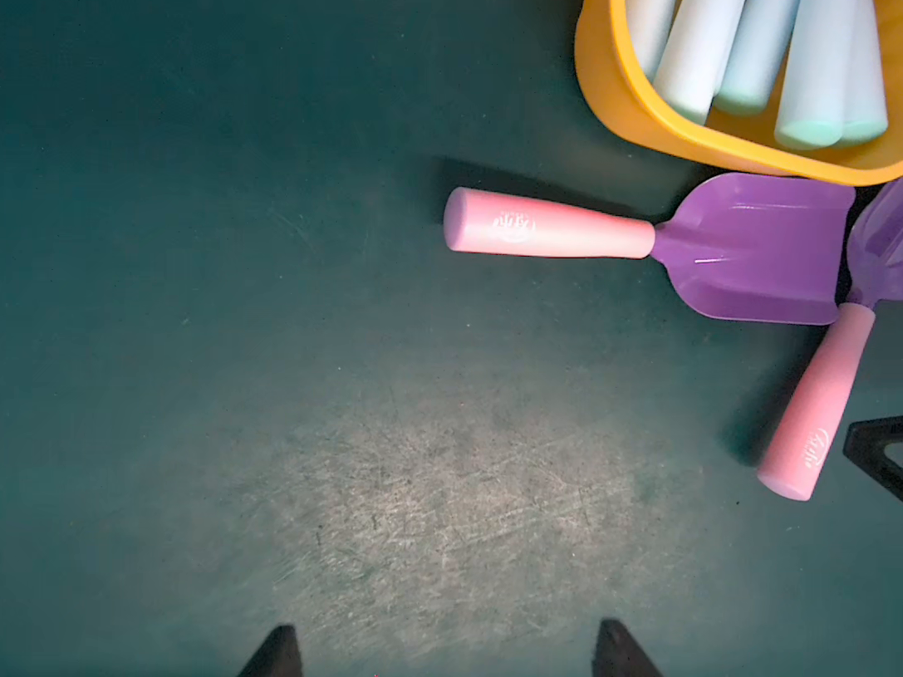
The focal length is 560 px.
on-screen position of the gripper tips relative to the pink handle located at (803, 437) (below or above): below
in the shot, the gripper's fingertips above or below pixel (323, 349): below
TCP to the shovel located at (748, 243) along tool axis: 0.202 m
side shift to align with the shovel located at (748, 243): 0.152 m to the right
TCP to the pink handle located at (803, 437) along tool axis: 0.164 m
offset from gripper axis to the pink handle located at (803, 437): 0.182 m to the right, 0.101 m down
